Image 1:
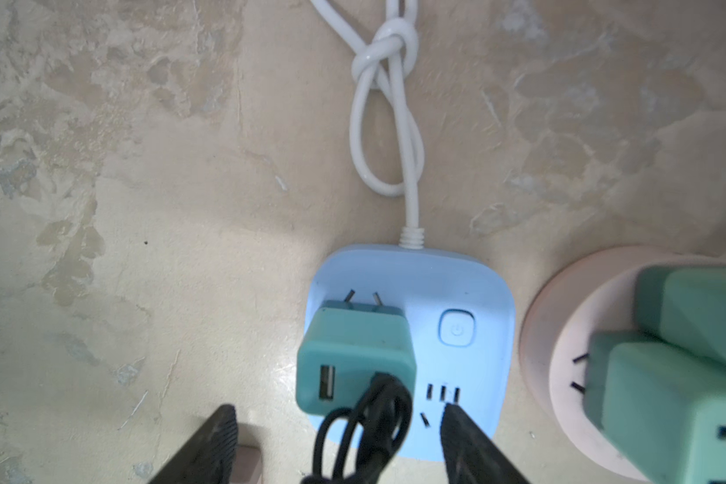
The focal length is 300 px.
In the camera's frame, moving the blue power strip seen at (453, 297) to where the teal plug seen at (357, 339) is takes 46mm left, 10mm down and 33mm back.
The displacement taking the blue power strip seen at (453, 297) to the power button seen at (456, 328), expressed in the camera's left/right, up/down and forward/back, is 2mm right, 13mm down and 1mm forward.
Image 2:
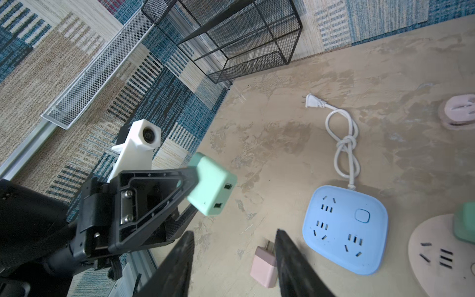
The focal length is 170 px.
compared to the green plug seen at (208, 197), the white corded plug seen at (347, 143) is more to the right in this shot.
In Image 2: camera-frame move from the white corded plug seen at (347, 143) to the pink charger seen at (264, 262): 154mm left, 187mm down and 22mm back
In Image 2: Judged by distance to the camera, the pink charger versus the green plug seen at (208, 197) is farther.
